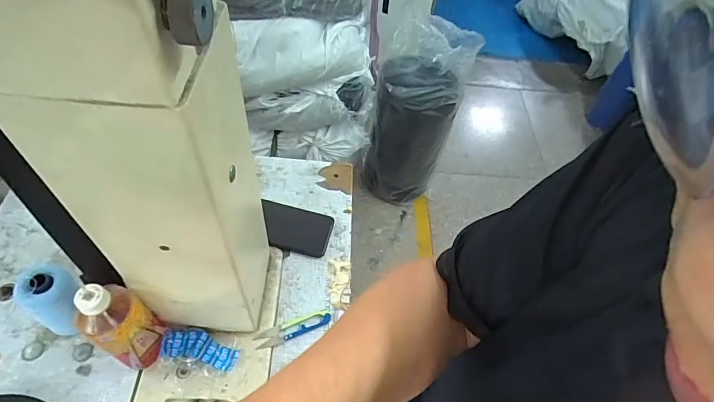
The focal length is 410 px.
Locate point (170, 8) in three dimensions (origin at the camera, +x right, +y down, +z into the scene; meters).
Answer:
(-0.108, -0.111, 0.237)

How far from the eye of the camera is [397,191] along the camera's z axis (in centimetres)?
163.0

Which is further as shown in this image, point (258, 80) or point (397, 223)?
point (397, 223)

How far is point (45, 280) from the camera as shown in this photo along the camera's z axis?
0.54m

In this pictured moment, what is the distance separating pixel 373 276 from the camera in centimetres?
151.0

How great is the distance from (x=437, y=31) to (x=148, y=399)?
1.05 m

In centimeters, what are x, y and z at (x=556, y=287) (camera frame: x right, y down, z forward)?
(12.3, 5.3, 25.3)

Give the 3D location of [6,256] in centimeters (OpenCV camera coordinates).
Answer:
(-56.6, 8.9, 66.1)

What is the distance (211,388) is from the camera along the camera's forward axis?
577mm

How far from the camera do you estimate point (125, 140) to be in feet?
0.99

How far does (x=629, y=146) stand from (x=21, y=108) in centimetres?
38.8

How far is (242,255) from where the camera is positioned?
719mm

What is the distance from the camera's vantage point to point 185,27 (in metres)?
0.24

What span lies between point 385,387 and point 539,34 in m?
2.11

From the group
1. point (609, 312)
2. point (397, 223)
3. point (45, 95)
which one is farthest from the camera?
point (397, 223)

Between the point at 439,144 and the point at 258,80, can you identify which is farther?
the point at 439,144

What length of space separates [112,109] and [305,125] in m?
1.08

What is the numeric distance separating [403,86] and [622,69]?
1296 millimetres

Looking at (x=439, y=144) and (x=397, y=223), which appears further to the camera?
(x=397, y=223)

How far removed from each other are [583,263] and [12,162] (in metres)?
0.42

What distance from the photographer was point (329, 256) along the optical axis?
72.5 centimetres

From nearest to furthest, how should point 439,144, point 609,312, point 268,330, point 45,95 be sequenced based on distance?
point 609,312 < point 45,95 < point 268,330 < point 439,144

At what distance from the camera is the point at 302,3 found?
3.684ft
